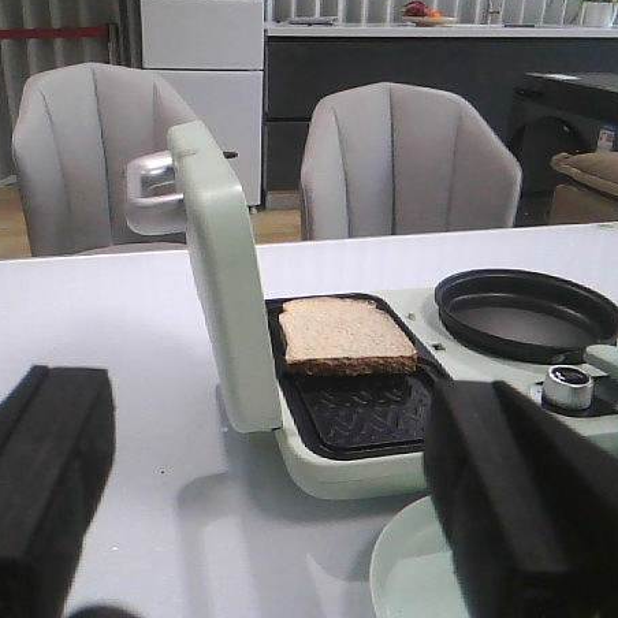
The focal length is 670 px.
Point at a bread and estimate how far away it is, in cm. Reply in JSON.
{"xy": [334, 334], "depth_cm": 56.6}
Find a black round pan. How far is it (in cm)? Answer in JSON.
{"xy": [510, 313], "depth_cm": 65.4}
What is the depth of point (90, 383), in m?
0.10
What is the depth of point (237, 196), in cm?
34.6
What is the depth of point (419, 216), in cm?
149.3
